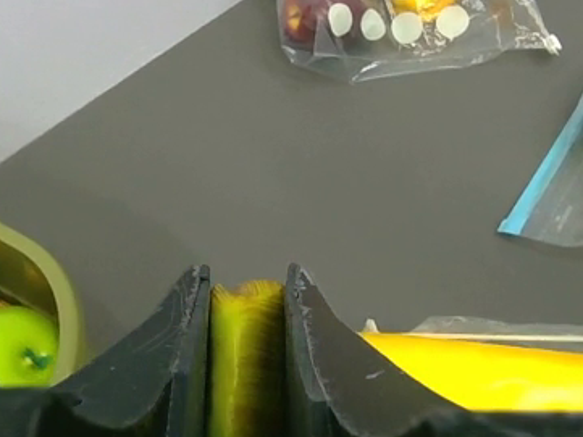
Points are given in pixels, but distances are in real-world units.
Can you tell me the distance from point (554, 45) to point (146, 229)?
39.8 centimetres

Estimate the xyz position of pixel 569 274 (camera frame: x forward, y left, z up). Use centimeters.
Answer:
(47.4, -20.1, -4.1)

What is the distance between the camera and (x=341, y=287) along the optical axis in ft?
1.579

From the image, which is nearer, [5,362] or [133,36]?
[5,362]

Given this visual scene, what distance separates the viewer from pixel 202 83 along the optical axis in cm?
61.0

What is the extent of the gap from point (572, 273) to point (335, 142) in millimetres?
213

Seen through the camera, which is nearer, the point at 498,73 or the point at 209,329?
the point at 209,329

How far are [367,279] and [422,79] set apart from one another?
0.699 feet

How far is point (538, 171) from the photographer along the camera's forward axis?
1.709 feet

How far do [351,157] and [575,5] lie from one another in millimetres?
284

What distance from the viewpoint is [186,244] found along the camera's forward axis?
20.15 inches

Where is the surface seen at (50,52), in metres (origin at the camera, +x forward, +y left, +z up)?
(0.545, 0.216, 0.149)

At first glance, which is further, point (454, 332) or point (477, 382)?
point (454, 332)

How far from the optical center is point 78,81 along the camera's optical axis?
585 millimetres

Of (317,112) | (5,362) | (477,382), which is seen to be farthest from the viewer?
(317,112)

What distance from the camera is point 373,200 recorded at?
1.709 ft

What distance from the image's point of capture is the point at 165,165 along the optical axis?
55.7cm

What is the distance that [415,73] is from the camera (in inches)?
23.34

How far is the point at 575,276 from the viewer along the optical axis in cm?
47.3

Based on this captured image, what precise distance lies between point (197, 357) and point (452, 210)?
1.437 feet

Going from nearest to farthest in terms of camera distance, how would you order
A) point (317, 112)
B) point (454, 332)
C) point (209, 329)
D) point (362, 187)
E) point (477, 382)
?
point (209, 329) < point (477, 382) < point (454, 332) < point (362, 187) < point (317, 112)

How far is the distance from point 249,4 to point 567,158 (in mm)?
354

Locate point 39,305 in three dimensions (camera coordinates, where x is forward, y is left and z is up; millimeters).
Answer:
(379, 155, -54)
